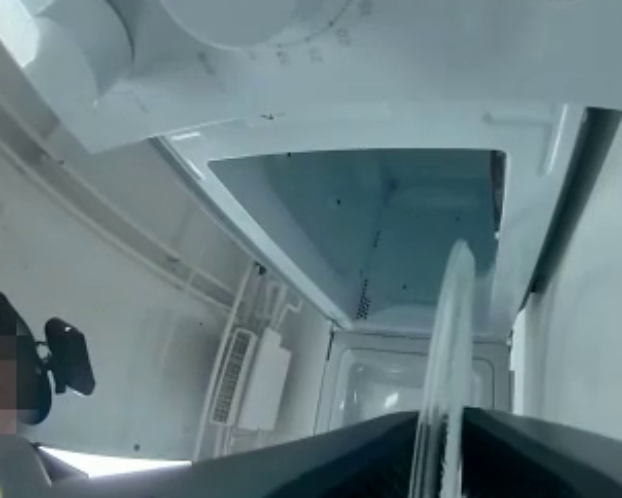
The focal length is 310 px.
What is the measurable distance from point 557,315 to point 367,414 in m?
0.27

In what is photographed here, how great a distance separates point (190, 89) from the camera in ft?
0.35

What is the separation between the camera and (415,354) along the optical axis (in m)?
0.36

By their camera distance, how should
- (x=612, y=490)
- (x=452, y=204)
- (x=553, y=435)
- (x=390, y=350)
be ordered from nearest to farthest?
1. (x=612, y=490)
2. (x=553, y=435)
3. (x=390, y=350)
4. (x=452, y=204)

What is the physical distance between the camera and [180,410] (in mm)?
2976

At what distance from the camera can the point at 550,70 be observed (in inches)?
2.19

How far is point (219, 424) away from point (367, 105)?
12.067 feet

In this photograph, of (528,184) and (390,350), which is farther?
(390,350)

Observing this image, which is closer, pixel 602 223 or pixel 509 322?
pixel 602 223

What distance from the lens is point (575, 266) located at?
14.3 centimetres

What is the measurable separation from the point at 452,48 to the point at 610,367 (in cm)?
14.3

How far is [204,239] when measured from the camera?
335.0 centimetres

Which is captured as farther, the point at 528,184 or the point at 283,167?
the point at 283,167

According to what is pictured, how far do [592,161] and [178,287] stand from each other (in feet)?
10.77

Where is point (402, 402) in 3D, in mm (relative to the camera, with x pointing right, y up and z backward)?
(101, -190, -347)

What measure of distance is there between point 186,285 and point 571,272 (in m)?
3.29

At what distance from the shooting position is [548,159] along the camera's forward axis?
108 millimetres

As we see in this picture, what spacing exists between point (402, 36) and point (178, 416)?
3575 millimetres

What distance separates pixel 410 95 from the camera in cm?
8.1

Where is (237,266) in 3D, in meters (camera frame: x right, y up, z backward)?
(-0.808, -0.187, -3.663)

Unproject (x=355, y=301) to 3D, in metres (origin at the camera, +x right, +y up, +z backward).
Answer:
(0.055, -0.069, -0.408)

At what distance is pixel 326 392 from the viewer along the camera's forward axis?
0.39m

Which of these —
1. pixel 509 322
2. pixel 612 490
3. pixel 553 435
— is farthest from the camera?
pixel 509 322
